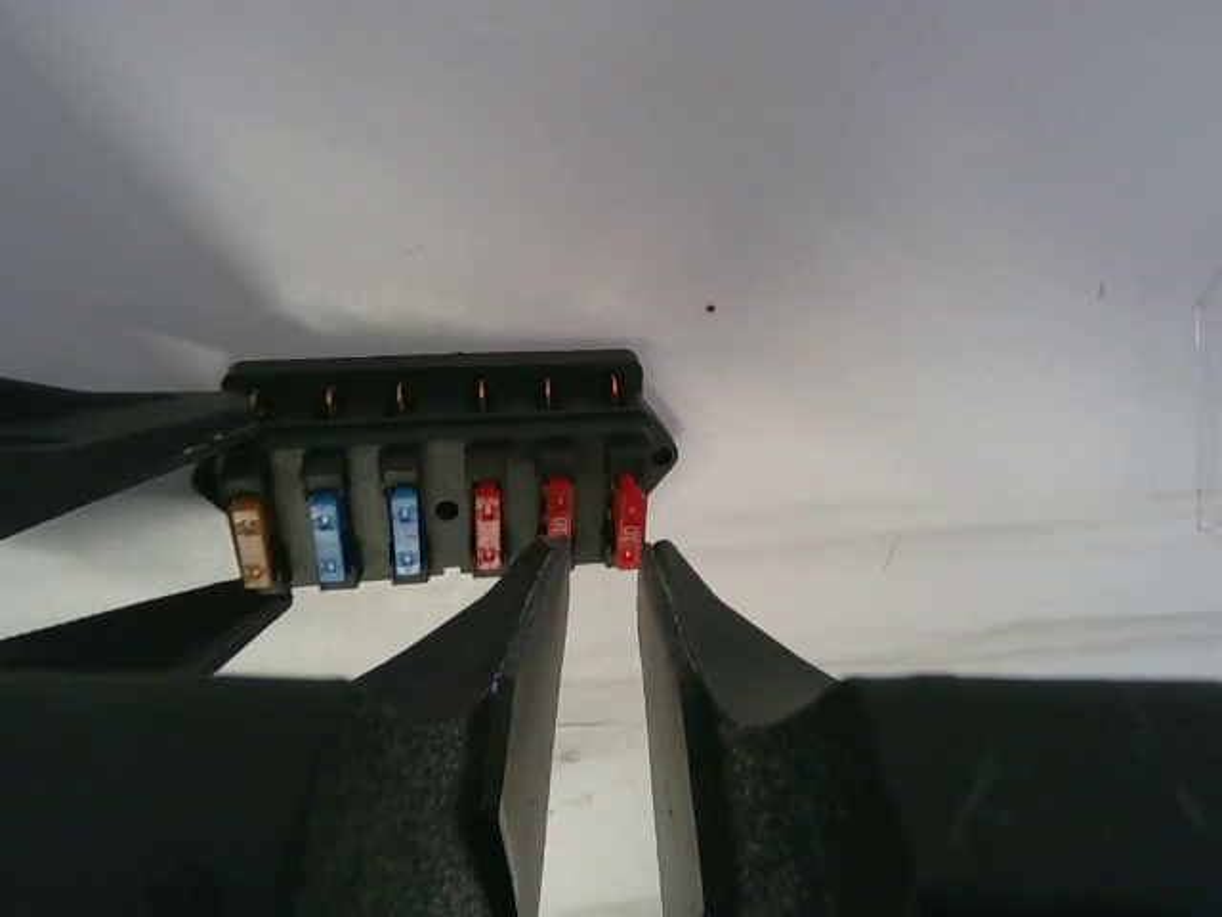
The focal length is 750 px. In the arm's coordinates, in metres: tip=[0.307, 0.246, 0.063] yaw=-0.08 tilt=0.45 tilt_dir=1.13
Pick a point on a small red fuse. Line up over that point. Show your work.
Small red fuse: pixel (558, 516)
Going straight down, the gripper lands at: (573, 493)
Error right in the picture ≈ -0.004 m
Error up in the picture ≈ -0.005 m
Picture right, in the arm's axes = (cos(yaw), sin(yaw)) = (cos(-0.08), sin(-0.08)) = (0.997, -0.080)
Picture up, in the arm's axes = (-sin(yaw), cos(yaw)) = (0.080, 0.997)
Move = error right × picture right + error up × picture up = -0.004 × (0.997, -0.080) + (-0.005) × (0.080, 0.997) = (-0.004, -0.005) m
New position = tip + move = (0.307, 0.246) + (-0.004, -0.005) = (0.303, 0.241) m
Length of the move = √((-0.004)² + (-0.005)²) = 0.006 m
Lined up before moving (within 0.02 m)? 0.006 < 0.02, so yes
